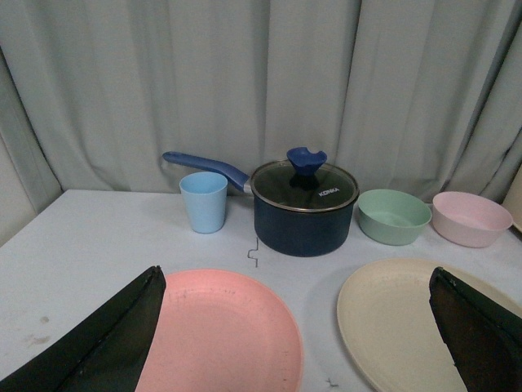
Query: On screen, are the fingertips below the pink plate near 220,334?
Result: no
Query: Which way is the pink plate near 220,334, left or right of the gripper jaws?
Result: left
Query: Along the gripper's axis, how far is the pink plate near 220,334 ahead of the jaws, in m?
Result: 0.170
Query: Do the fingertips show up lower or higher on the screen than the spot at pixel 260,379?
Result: higher
